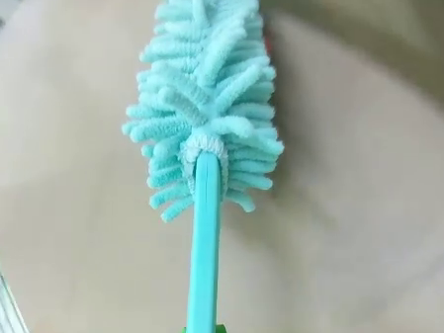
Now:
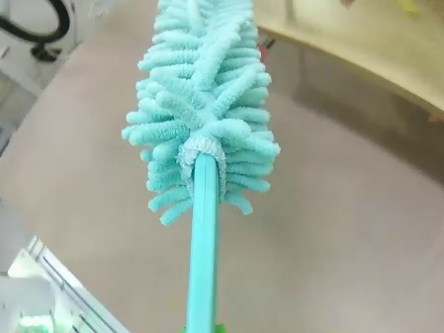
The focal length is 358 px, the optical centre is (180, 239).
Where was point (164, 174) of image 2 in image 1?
moved
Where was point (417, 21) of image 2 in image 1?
out of view
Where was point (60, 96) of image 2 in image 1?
[21, 18]
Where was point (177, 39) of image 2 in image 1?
moved
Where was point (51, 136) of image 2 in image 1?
[2, 59]
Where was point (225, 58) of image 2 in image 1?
moved
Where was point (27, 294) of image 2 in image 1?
out of view
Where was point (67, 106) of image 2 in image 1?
[22, 27]
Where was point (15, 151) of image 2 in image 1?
out of view
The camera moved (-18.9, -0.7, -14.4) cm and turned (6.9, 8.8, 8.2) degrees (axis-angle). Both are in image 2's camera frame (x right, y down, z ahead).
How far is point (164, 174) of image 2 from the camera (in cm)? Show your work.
Same point in image 1: it moved, so can't triangulate
Depth by eye ≈ 16.2 cm
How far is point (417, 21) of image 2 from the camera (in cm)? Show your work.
Same point in image 1: out of view, so can't triangulate
Depth by eye ≈ 27.1 cm
